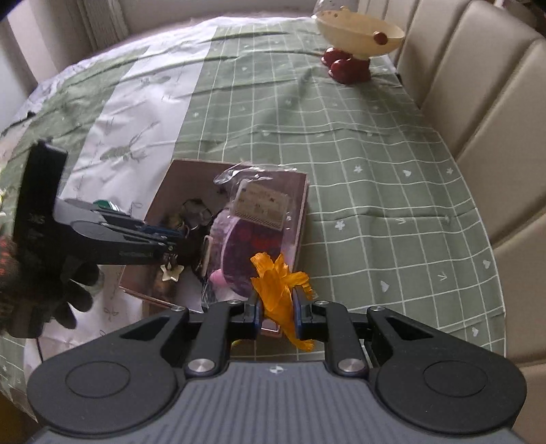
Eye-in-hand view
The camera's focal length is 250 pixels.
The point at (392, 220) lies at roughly 35.2 centimetres from the camera.
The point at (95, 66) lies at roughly 74.3 centimetres from the camera.
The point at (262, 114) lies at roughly 46.4 centimetres from the camera.
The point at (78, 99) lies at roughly 59.4 centimetres from the camera.
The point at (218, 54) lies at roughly 62.2 centimetres from the camera.
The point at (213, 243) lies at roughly 31.2 centimetres from the camera.
